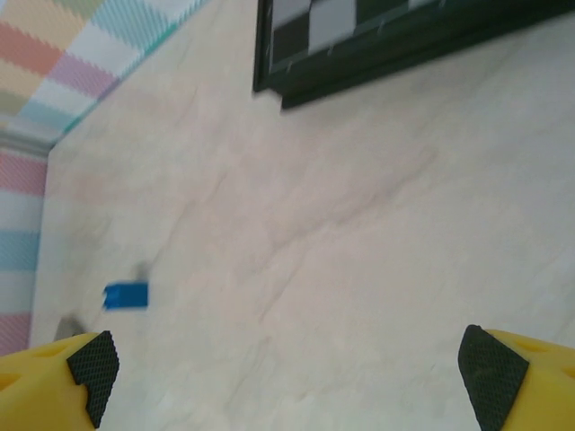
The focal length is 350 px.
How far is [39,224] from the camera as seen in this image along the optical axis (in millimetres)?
793

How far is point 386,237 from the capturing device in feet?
0.829

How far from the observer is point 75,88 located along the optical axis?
0.651 metres

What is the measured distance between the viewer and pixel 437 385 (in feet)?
0.708

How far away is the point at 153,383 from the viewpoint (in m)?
0.402

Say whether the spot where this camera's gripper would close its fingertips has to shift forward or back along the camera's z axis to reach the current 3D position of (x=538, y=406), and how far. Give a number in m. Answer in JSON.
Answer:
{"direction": "back", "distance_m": 0.027}

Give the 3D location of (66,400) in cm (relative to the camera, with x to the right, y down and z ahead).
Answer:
(-4.6, 3.9, 7.4)

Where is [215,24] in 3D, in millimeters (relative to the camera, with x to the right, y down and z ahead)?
(-86, -242, 441)

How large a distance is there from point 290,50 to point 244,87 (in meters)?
0.107

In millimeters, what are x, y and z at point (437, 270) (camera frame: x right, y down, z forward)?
(100, 35, 227)

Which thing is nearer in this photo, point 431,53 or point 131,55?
point 431,53

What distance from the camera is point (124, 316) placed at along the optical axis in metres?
0.468

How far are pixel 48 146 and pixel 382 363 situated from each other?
886mm

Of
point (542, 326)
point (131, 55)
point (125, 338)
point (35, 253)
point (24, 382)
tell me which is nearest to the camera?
point (24, 382)

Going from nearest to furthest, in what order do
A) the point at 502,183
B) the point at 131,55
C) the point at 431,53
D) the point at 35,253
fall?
the point at 502,183 → the point at 431,53 → the point at 131,55 → the point at 35,253

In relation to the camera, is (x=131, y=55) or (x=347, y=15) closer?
(x=347, y=15)

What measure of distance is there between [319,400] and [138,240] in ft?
1.060

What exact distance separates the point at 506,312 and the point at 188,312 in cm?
29.8

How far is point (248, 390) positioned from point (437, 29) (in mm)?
316

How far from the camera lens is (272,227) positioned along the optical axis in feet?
1.064

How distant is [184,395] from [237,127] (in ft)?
0.942

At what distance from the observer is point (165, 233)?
434mm

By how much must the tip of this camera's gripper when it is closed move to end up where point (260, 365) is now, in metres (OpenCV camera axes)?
(-0.022, 0.095, 0.215)

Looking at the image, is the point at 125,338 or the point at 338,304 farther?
the point at 125,338

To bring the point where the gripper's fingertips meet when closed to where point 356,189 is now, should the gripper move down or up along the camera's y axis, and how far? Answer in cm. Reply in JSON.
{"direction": "up", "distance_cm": 5.6}

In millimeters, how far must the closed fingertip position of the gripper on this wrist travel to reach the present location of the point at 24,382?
57

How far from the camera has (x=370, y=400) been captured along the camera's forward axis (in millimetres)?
241
